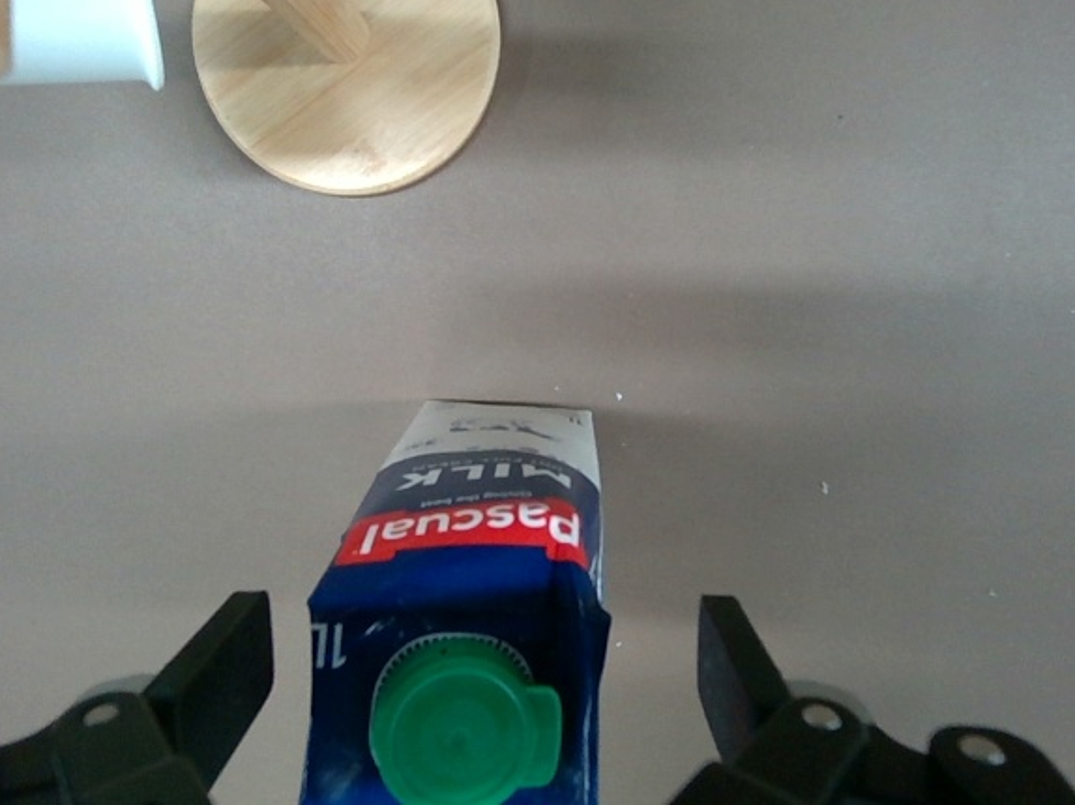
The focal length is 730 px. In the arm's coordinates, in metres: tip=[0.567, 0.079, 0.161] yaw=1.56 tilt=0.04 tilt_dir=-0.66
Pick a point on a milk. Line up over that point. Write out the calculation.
Milk: pixel (469, 545)
Where the gripper would land: (484, 638)
Error right in the picture ≈ -0.002 m
Error up in the picture ≈ 0.025 m
Picture right, in the arm's axes = (cos(yaw), sin(yaw)) = (cos(1.56), sin(1.56)) = (0.011, 1.000)
Picture up, in the arm's axes = (-sin(yaw), cos(yaw)) = (-1.000, 0.011)
Move = error right × picture right + error up × picture up = -0.002 × (0.011, 1.000) + 0.025 × (-1.000, 0.011) = (-0.025, -0.002) m
New position = tip + move = (0.567, 0.079) + (-0.025, -0.002) = (0.542, 0.077) m
Length of the move = √((-0.025)² + (-0.002)²) = 0.025 m
Already lined up (within 0.02 m)? 0.025 ≥ 0.02, so no
